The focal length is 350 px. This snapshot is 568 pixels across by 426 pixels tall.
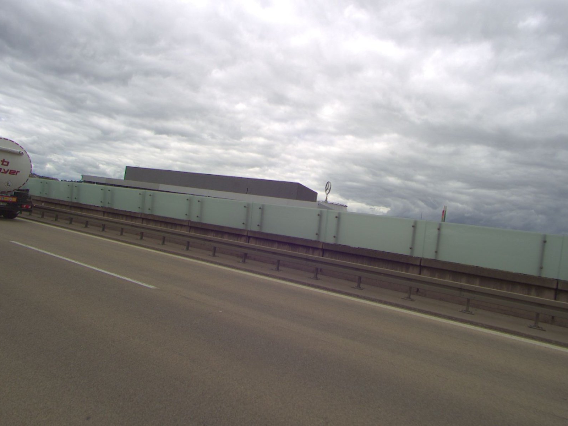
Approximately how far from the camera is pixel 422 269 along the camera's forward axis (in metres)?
9.57

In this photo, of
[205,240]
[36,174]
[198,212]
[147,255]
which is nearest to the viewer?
[147,255]

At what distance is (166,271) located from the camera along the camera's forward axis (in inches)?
338

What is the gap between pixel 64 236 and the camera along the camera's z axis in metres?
12.7

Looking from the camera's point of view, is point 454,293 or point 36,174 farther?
point 36,174

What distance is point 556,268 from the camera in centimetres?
808

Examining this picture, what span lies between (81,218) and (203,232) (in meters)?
6.40

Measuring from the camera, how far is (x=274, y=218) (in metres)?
12.2

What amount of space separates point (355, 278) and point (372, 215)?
75.2 inches

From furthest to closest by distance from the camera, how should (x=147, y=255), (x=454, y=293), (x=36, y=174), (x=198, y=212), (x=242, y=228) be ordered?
(x=36, y=174) > (x=198, y=212) > (x=242, y=228) > (x=147, y=255) > (x=454, y=293)

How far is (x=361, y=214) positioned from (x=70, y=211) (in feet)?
53.1

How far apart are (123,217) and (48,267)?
9.90m

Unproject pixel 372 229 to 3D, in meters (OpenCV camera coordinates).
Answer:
(2.65, 0.49, 10.39)

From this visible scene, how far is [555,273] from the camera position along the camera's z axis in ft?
26.5

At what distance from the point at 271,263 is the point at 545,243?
7794mm

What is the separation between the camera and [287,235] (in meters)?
12.0

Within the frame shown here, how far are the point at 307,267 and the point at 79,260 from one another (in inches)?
254

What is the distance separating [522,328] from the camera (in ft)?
23.7

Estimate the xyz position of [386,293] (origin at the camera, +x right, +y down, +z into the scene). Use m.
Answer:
(2.72, 2.07, 9.25)

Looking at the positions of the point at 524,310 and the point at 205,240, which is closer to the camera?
the point at 524,310

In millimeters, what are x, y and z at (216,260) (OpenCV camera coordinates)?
(-2167, 1476, 11238)

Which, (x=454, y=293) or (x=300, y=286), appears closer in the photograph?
(x=454, y=293)

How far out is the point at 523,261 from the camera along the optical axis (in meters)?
8.42
